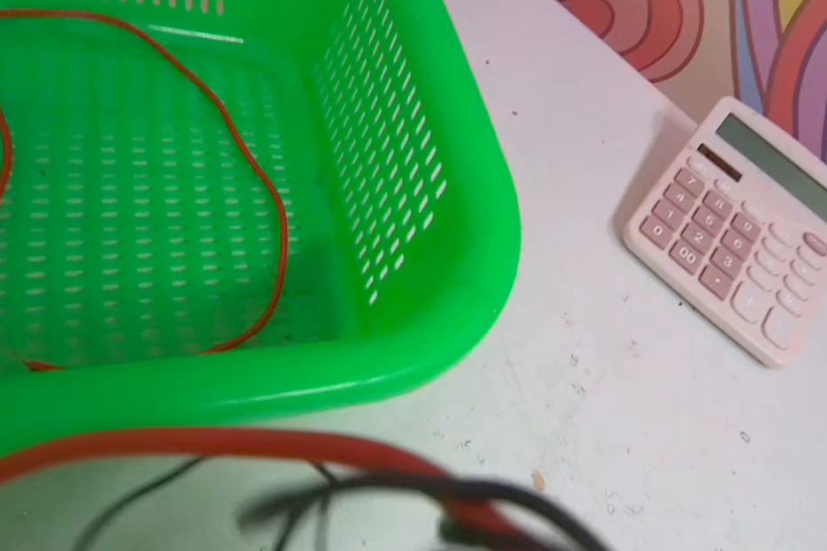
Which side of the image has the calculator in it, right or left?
Right
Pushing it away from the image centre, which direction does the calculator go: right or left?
Right
